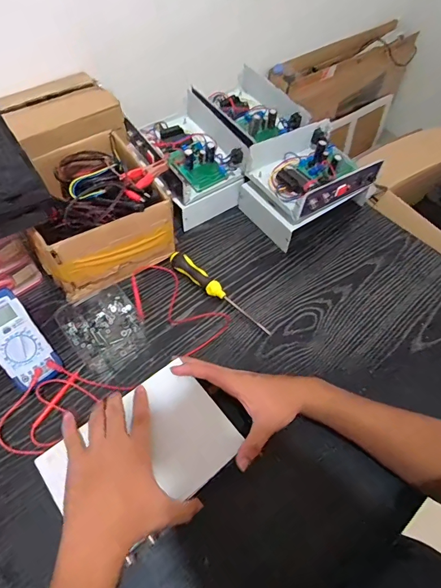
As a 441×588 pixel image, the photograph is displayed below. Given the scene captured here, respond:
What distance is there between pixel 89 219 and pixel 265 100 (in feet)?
1.573

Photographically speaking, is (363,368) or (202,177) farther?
(202,177)

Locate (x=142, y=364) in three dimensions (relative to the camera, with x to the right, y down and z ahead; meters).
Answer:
(-0.117, 0.107, 0.575)

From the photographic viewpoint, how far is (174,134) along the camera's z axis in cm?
74.3

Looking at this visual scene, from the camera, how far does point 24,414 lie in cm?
53.3

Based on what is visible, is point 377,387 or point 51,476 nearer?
point 51,476

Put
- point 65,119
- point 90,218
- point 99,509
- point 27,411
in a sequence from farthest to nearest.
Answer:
point 65,119 > point 90,218 > point 27,411 > point 99,509

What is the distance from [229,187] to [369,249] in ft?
0.942

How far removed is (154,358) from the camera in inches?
23.04

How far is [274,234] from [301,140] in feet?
0.651

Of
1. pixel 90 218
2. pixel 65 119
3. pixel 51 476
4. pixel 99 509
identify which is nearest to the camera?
pixel 99 509

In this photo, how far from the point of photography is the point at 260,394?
485 millimetres

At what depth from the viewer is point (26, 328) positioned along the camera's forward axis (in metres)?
0.529

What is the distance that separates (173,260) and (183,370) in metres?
0.234

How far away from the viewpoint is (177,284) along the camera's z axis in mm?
655

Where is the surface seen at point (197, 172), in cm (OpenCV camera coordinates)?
(-4.3, -22.3, 70.4)

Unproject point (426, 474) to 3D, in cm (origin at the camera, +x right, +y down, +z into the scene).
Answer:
(24.8, 21.8, 46.2)

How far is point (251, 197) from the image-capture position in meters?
0.699

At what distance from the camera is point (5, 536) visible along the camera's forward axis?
17.82 inches

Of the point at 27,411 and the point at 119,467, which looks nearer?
the point at 119,467

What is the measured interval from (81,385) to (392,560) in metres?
0.460

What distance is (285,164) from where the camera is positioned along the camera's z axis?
72.7cm

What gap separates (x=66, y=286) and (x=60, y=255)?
0.258 feet
